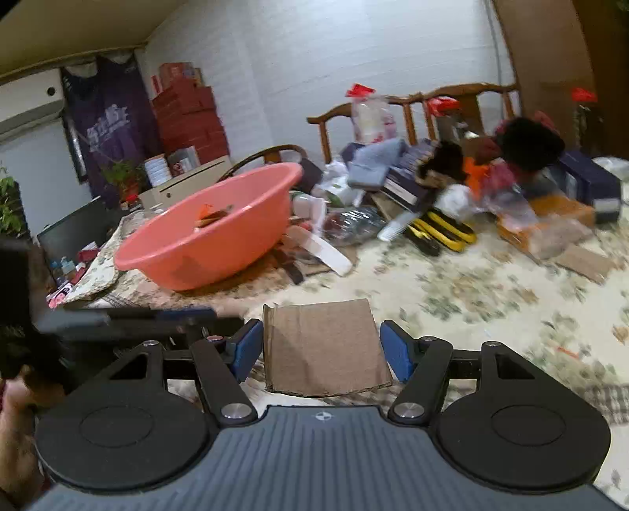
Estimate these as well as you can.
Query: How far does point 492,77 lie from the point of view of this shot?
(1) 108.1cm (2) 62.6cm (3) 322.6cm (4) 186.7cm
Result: 1
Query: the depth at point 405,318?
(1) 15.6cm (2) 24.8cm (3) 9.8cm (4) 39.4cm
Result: 2
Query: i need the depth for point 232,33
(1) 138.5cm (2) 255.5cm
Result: 1
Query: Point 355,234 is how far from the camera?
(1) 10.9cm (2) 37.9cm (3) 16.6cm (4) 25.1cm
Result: 2
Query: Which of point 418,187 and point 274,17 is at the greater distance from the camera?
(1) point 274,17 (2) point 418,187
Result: 1
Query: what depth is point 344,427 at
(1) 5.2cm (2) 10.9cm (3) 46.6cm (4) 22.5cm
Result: 1
